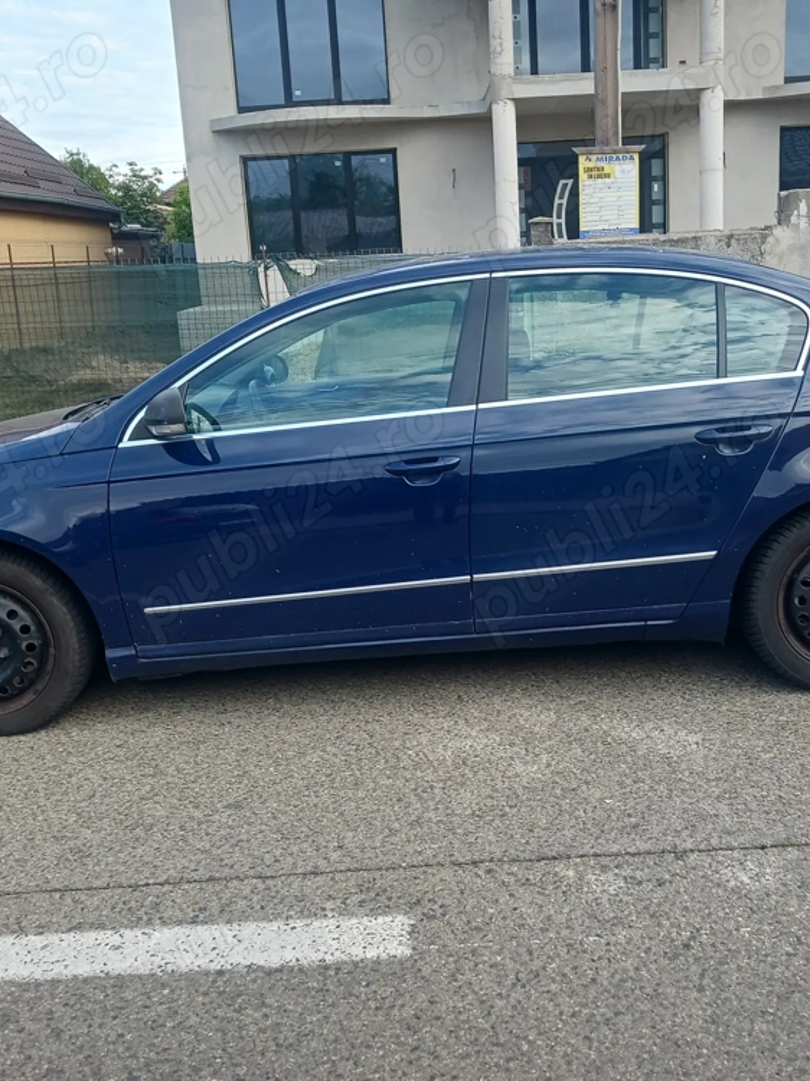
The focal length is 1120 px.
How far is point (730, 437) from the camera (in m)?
3.353
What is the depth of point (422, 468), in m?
3.365
